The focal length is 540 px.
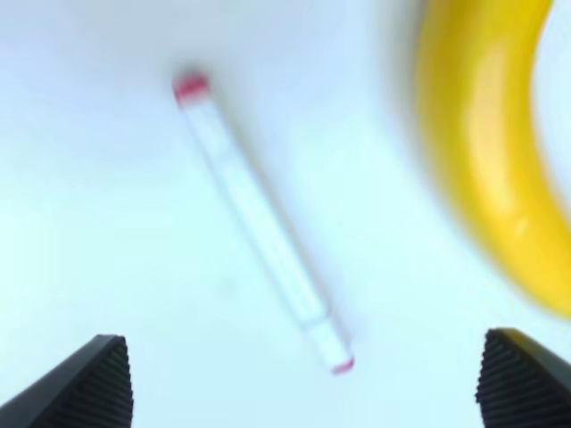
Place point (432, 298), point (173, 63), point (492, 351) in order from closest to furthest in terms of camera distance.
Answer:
point (492, 351) → point (173, 63) → point (432, 298)

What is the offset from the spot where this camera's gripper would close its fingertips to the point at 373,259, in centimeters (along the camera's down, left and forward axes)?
(-1.5, -2.7, 7.2)

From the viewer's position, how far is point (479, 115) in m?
0.160

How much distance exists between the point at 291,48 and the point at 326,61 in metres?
0.012

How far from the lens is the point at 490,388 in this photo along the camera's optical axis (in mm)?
117

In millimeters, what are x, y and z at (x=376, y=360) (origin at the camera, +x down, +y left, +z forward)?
(57, -35, 217)

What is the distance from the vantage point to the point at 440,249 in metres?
0.199

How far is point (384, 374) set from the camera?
0.221 metres

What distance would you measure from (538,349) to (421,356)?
0.390 ft

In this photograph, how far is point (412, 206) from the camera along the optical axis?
0.188m

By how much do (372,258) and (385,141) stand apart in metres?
0.044

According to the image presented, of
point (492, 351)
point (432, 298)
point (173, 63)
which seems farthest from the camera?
point (432, 298)

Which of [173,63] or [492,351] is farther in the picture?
[173,63]

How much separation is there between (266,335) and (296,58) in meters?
0.101

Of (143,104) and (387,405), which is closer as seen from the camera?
(143,104)

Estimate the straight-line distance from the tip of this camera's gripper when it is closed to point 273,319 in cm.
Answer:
7.8

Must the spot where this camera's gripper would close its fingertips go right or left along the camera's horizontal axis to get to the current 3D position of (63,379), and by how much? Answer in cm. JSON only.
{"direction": "left", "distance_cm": 4.4}

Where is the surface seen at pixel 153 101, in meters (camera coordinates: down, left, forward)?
(-0.034, 0.040, 0.159)

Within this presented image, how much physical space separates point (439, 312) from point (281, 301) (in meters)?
0.064

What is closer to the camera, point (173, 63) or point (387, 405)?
point (173, 63)

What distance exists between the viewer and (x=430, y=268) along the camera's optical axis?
0.663 ft

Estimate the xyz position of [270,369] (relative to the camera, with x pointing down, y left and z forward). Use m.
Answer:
(0.059, 0.008, 0.210)

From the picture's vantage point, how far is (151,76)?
156 mm

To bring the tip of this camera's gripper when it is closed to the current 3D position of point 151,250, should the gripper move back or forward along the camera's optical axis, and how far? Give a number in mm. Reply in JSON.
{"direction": "forward", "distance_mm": 56}

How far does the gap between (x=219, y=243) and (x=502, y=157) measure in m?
0.094

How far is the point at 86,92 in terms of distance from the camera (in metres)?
0.155

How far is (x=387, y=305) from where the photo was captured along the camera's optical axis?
0.676 feet
